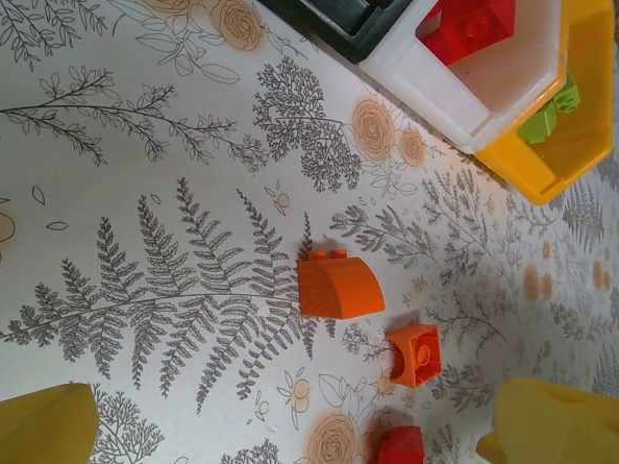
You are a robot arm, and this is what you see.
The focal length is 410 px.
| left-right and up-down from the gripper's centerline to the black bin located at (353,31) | Right by 3.0 centimetres, up by 8.2 centimetres. |
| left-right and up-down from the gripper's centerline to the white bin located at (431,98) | Right by 8.3 centimetres, up by 4.8 centimetres. |
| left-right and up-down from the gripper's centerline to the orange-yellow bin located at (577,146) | Right by 23.9 centimetres, up by 0.4 centimetres. |
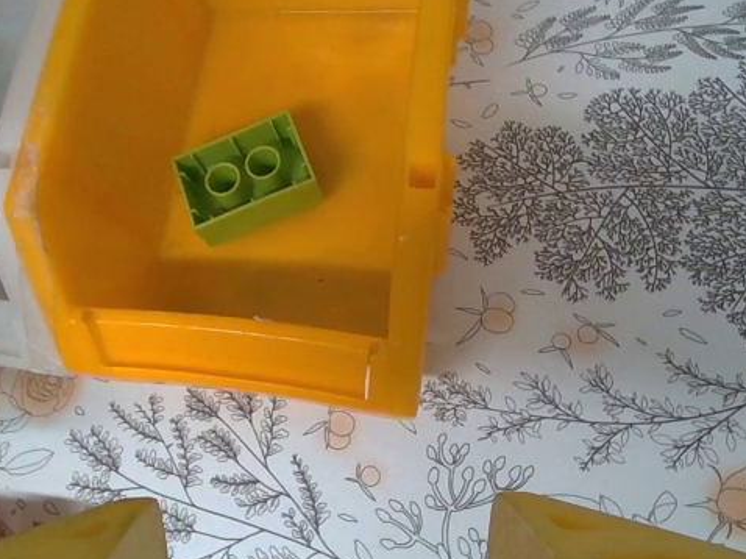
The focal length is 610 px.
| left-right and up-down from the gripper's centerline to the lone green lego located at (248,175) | Left by 2.6 centimetres, up by 1.5 centimetres. |
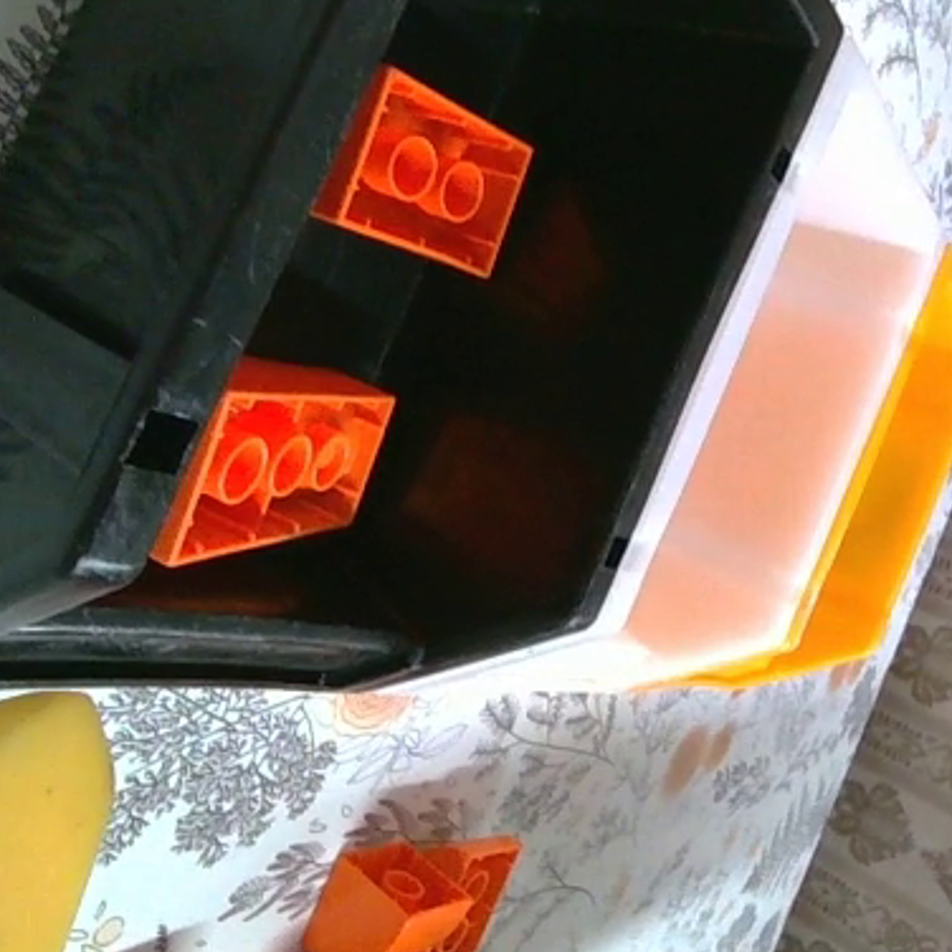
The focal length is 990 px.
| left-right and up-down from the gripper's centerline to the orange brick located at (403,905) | Left by 5.3 centimetres, down by 19.6 centimetres. |
